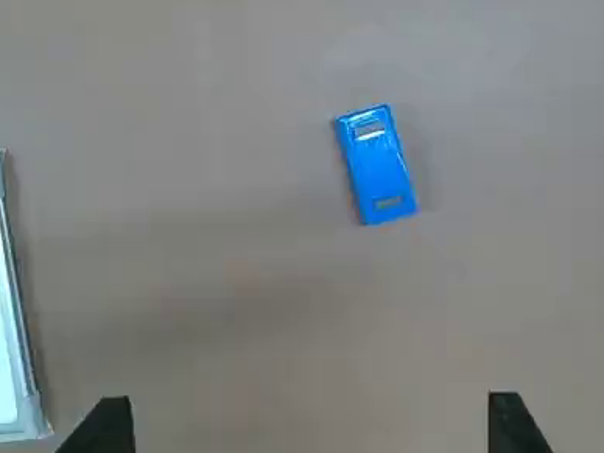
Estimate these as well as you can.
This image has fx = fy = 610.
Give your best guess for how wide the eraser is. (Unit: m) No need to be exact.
0.06
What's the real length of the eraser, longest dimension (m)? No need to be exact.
0.11
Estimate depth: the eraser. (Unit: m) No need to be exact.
0.57
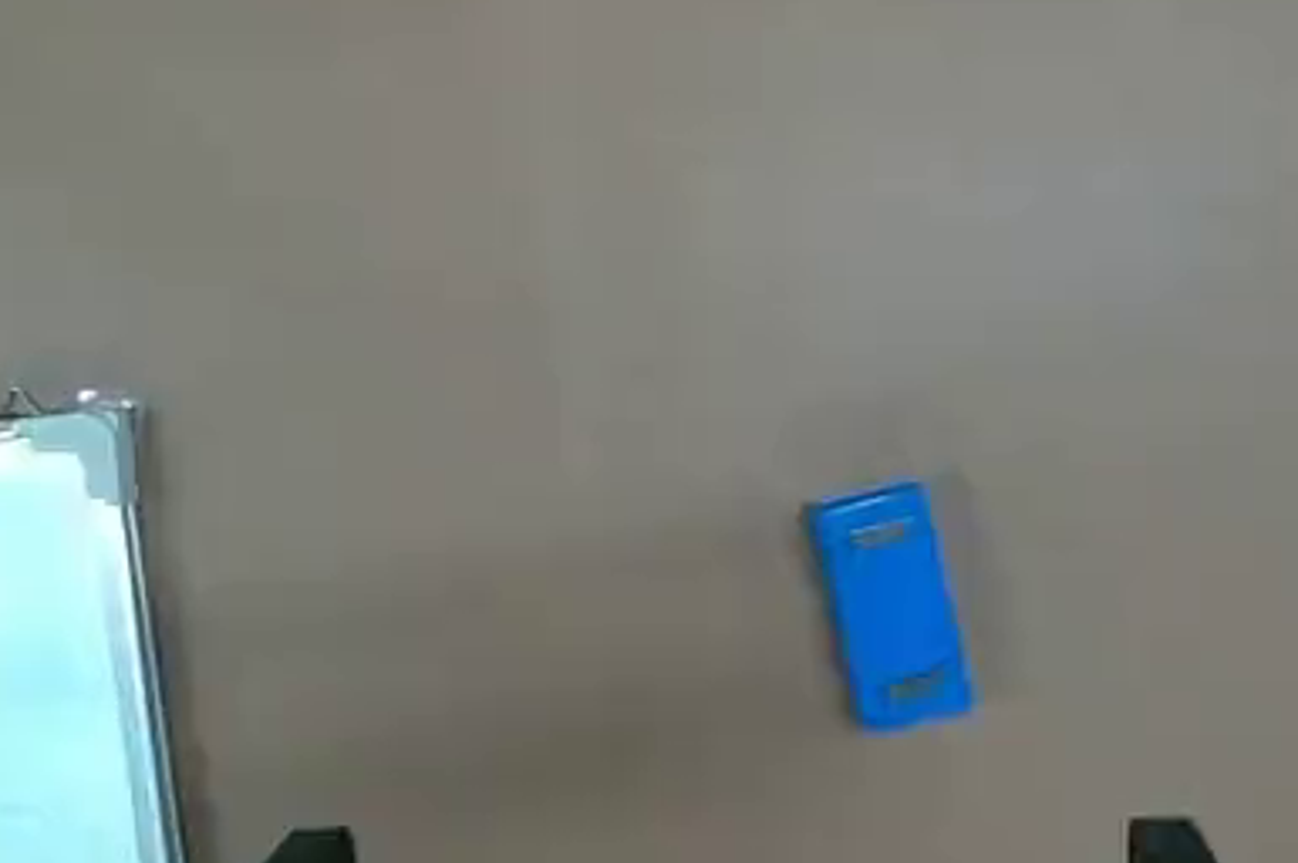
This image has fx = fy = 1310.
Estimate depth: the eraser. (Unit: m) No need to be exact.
0.60
